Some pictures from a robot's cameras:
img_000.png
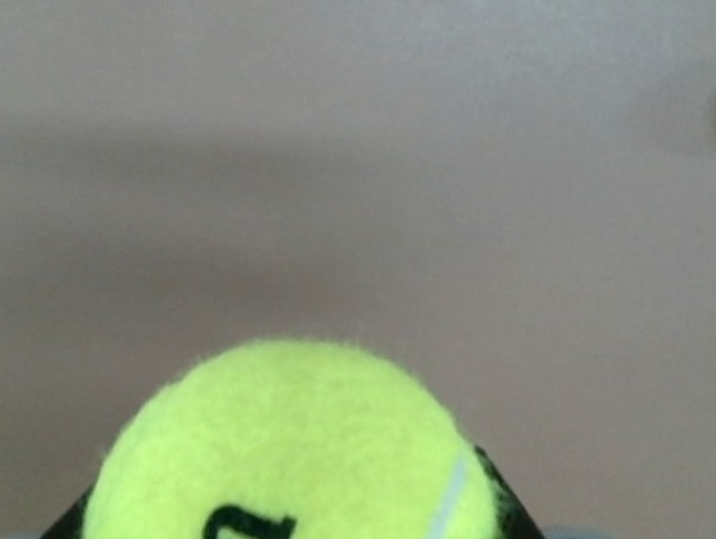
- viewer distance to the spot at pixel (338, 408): 4 inches
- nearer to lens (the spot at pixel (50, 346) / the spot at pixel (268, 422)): The spot at pixel (268, 422)
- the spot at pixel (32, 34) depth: 20 inches
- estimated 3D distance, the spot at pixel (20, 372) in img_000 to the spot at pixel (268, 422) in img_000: 20 inches
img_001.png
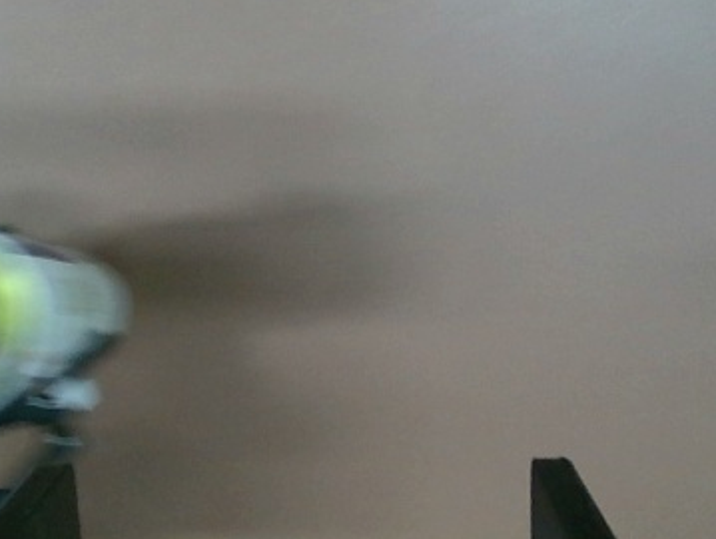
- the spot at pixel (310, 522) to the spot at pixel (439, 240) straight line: 8 inches
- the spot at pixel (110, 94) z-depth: 18 inches
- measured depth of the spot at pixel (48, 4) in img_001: 17 inches
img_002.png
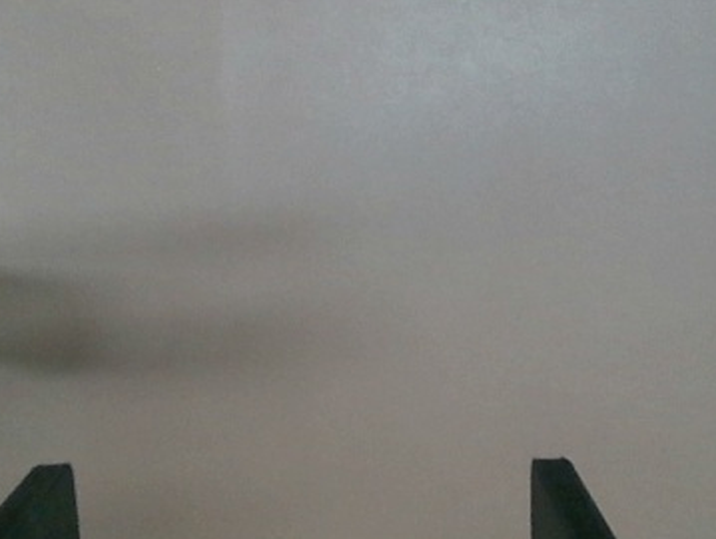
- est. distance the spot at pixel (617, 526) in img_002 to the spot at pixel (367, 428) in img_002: 9 inches
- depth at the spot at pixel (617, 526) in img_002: 27 inches
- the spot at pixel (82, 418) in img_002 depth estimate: 26 inches
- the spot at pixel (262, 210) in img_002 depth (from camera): 25 inches
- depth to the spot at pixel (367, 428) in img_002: 26 inches
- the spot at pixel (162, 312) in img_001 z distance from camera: 19 inches
